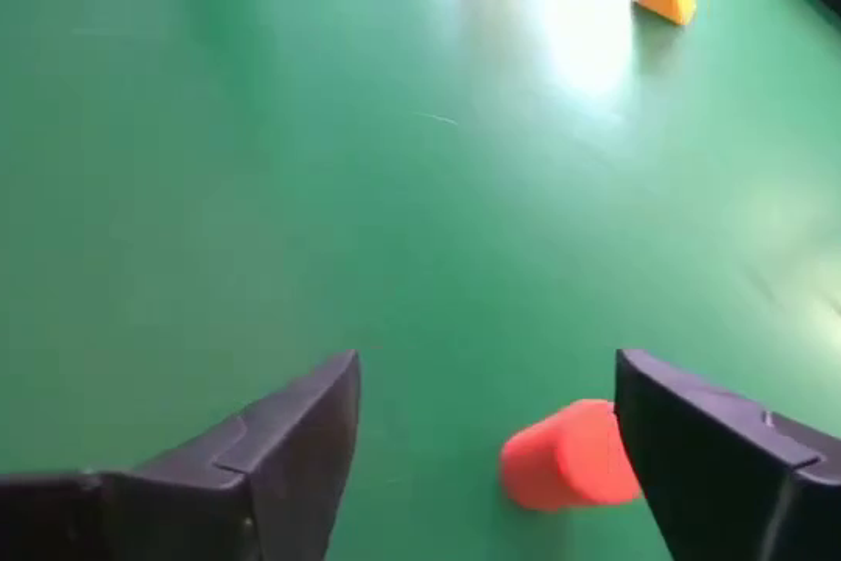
- How far does the hand have to reach forward to get level with the orange block near (x=567, y=457)?
A) 0.026 m B) 0.067 m C) 0.042 m
- A)
- Left or right of the gripper: the orange block near (x=567, y=457)?
A) left B) right
- B)
